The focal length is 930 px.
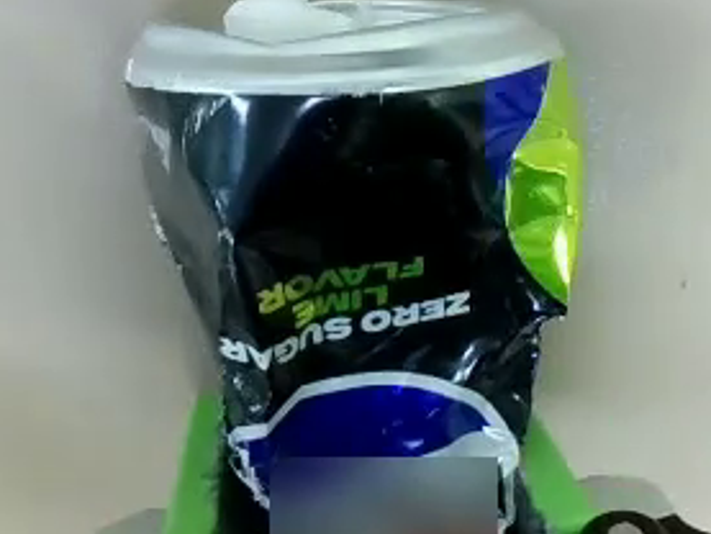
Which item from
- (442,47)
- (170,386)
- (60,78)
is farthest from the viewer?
(170,386)

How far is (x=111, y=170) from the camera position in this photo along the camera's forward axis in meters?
0.148

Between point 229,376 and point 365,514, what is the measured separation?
23mm

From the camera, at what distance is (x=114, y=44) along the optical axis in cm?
14.0

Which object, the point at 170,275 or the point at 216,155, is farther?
the point at 170,275

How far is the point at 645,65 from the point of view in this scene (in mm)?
146

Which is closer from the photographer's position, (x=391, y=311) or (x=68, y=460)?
(x=391, y=311)

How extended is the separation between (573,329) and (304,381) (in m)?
0.070

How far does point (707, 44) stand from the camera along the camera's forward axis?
145 millimetres

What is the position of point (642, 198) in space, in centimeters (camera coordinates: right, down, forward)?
(4.9, -1.1, 15.5)

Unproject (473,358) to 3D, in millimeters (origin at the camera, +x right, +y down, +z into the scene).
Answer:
(14, 11, 110)

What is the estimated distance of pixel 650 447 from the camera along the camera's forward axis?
0.174m

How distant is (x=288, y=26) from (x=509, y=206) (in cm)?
3.3

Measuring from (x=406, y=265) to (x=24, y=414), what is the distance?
9.3 centimetres

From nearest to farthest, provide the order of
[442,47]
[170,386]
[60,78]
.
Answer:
1. [442,47]
2. [60,78]
3. [170,386]

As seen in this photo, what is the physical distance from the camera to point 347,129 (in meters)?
0.102

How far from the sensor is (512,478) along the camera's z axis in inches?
4.55

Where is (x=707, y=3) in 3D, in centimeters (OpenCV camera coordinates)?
(5.8, -4.2, 14.2)

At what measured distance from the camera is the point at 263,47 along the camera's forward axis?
0.105m

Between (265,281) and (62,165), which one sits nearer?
(265,281)

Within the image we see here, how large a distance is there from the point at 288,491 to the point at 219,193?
0.037 m

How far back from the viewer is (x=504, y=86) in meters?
0.103

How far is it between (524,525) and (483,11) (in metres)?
0.064
